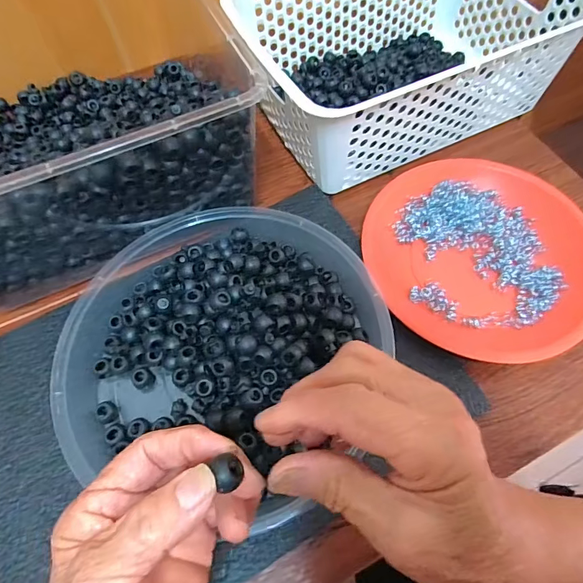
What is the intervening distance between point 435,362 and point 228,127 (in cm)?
23.3

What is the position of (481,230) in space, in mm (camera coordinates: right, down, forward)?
(172, -56, 363)

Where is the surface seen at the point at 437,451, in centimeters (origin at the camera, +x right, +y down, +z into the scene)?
(5.4, 5.8, 15.1)

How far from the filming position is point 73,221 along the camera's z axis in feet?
1.008

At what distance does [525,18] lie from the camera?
16.21 inches

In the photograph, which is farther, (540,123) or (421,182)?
(540,123)

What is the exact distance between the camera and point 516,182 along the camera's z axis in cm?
37.6

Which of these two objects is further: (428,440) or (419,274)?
(419,274)

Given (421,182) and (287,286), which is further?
(421,182)

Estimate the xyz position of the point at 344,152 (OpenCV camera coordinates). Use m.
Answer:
(0.046, -0.120, 0.347)

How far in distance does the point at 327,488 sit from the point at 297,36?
1.471 feet

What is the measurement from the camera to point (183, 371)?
311 millimetres

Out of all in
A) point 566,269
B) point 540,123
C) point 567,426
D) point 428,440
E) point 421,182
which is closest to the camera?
point 428,440

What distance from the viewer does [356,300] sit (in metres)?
0.333

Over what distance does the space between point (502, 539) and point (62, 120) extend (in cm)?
51.6

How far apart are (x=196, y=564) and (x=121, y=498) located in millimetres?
55

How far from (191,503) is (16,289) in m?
0.268

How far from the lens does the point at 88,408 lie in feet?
0.995

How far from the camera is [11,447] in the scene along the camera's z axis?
30.8 centimetres

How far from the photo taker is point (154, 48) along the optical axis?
51.0 cm

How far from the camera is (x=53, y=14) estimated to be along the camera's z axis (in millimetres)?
448

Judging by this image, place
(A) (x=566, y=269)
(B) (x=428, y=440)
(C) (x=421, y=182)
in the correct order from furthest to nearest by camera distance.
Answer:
1. (C) (x=421, y=182)
2. (A) (x=566, y=269)
3. (B) (x=428, y=440)

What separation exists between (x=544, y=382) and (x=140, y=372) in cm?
30.9
